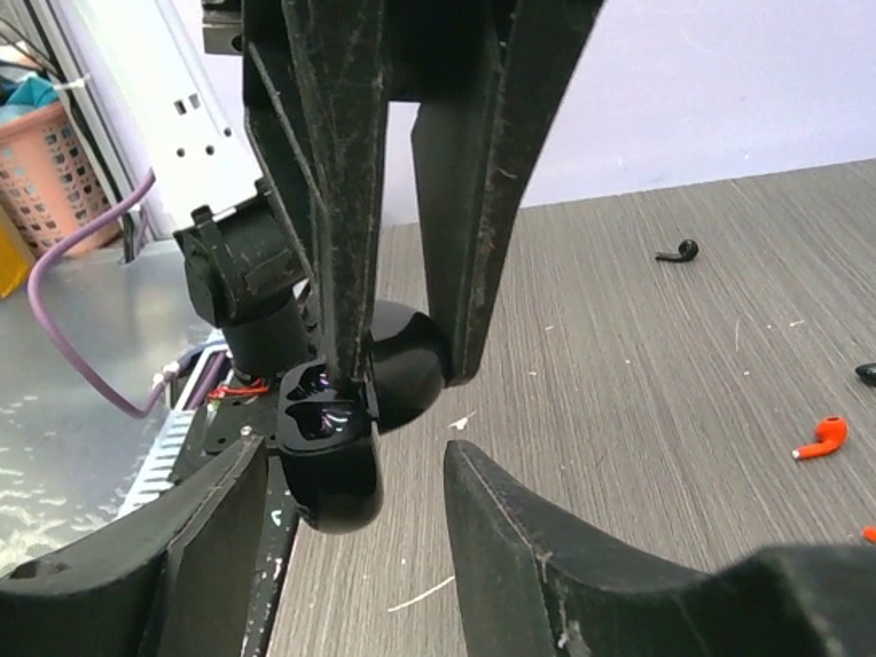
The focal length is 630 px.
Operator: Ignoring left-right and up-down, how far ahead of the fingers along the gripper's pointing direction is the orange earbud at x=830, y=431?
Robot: 116 mm
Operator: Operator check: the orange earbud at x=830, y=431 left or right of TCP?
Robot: right
